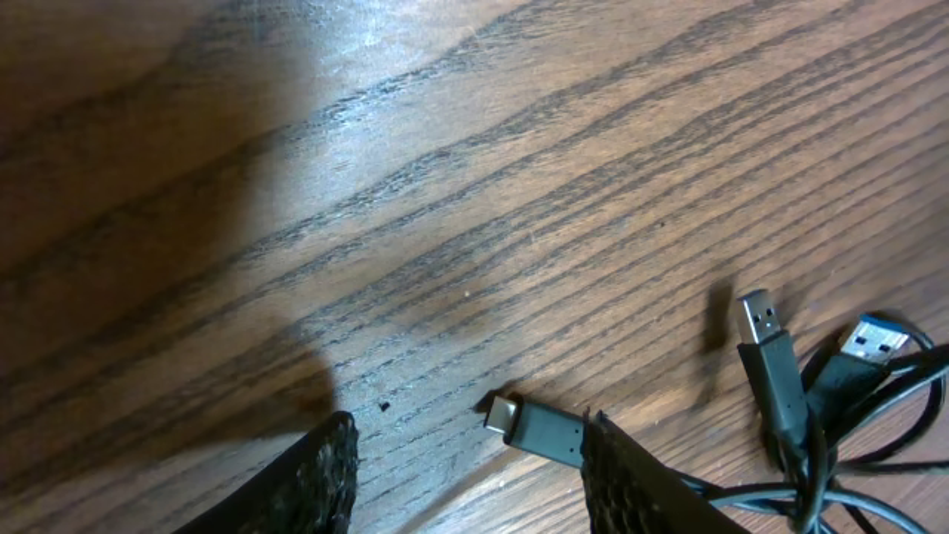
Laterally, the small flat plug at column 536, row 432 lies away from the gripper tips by 1.6 centimeters right.
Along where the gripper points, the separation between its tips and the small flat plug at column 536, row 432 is 2.1 centimeters.
